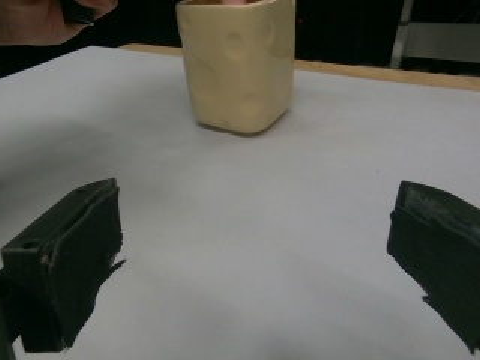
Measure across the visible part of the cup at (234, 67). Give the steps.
Actual size ≈ 9.8 cm
Opposite edges: (185, 67), (293, 67)
Size in pixels = 293 - 185 = 108 px
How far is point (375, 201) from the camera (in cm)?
21.8
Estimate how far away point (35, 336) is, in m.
0.065
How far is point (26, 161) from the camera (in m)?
0.308
